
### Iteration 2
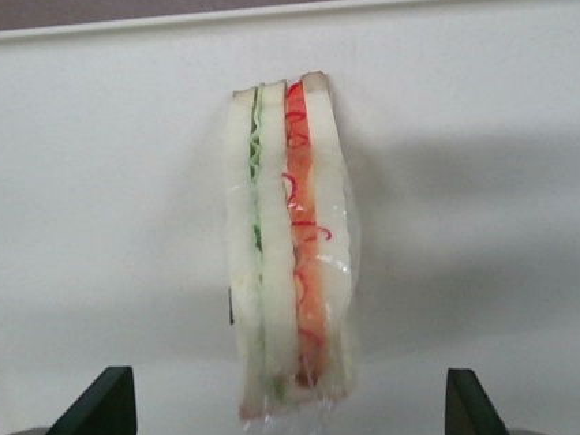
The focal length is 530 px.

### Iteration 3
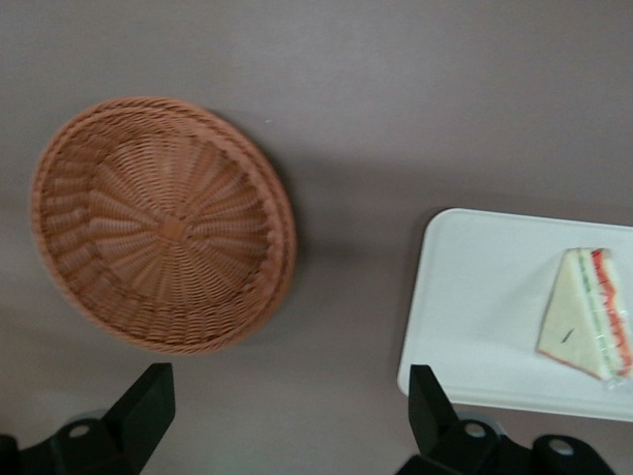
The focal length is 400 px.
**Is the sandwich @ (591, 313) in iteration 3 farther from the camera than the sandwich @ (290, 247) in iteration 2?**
Yes

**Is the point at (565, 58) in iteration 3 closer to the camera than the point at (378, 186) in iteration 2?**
No

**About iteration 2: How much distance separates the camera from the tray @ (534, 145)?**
255 millimeters

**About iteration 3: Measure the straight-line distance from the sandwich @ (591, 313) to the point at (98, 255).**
574 millimeters

